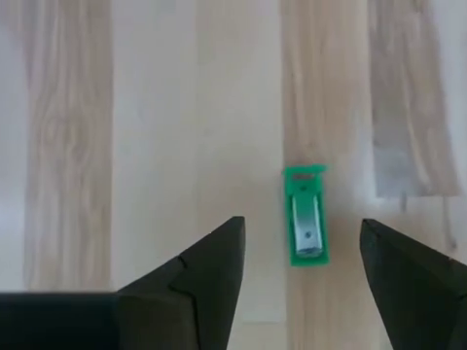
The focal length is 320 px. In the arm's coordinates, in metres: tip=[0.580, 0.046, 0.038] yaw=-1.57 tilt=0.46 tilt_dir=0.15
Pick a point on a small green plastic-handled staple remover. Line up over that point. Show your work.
Small green plastic-handled staple remover: at (308, 248)
Going straight down, the gripper lands at: (302, 225)
Error right in the image ≈ 0.002 m
Error up in the image ≈ -0.010 m
Image right, in the arm's axes = (cos(yaw), sin(yaw)) = (cos(-1.57), sin(-1.57)) = (0.001, -1.000)
Image up, in the arm's axes = (-sin(yaw), cos(yaw)) = (1.000, 0.001)
Move = error right * image right + error up * image up = 0.002 * (0.001, -1.000) + (-0.010) * (1.000, 0.001) = (-0.010, -0.002) m
Goal = tip + move = (0.580, 0.046) + (-0.010, -0.002) = (0.570, 0.044) m
Distance to move = sqrt((-0.010)^2 + (-0.002)^2) = 0.010 m
Lined up to begin with (within 0.02 m)? 0.010 < 0.02, so yes
